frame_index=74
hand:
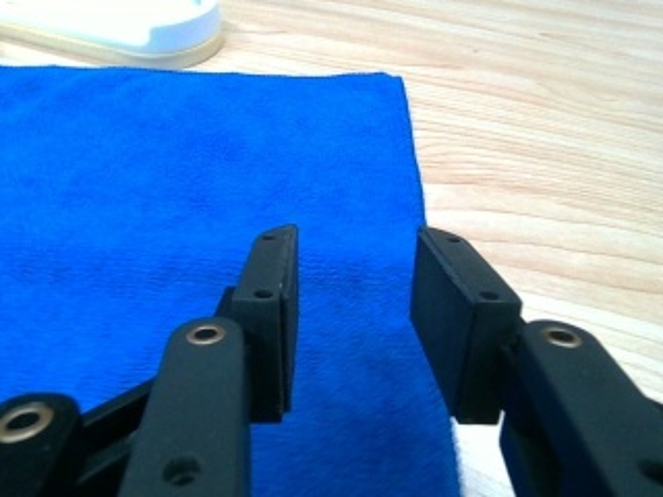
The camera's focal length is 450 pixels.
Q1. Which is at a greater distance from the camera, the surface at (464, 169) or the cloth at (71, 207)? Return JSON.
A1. {"estimate": "surface at (464, 169)"}

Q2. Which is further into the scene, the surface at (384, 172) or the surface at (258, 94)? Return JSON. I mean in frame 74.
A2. {"estimate": "surface at (258, 94)"}

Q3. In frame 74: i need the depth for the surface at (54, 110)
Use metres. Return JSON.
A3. {"estimate_m": 0.220}

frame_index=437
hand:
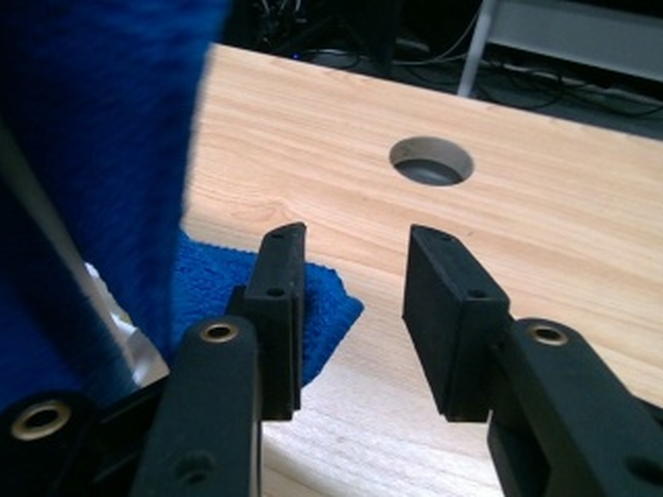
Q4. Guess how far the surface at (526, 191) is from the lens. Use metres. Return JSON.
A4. {"estimate_m": 0.255}

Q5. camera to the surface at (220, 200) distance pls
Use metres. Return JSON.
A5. {"estimate_m": 0.240}

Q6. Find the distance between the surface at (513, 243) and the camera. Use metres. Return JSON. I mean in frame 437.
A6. {"estimate_m": 0.226}

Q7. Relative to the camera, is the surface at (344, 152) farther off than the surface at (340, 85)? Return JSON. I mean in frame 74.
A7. {"estimate": false}

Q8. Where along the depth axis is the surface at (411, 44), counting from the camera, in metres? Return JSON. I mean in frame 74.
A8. {"estimate_m": 0.282}

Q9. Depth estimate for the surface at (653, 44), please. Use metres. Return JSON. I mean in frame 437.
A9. {"estimate_m": 1.207}

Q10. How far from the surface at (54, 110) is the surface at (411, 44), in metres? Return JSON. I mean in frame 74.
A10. {"estimate_m": 0.206}

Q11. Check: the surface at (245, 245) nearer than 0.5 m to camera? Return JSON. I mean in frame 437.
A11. {"estimate": true}

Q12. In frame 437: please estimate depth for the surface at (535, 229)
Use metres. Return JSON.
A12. {"estimate_m": 0.235}

